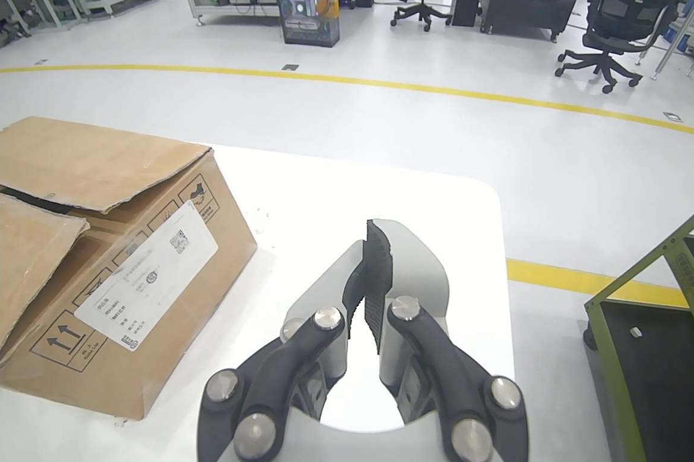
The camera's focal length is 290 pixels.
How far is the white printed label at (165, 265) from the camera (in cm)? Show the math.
True size ≈ 12.6 cm
Edge pixels: (102, 333), (205, 224)
Size in pixels = sqrt((205 - 102)^2 + (333 - 224)^2) = 150 px
Depth = focal length * true size / size in pixels = 290 * 12.6 / 150 = 24.4 cm
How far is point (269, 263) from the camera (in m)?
0.398
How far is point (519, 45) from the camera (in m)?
2.509
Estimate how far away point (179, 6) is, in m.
3.351
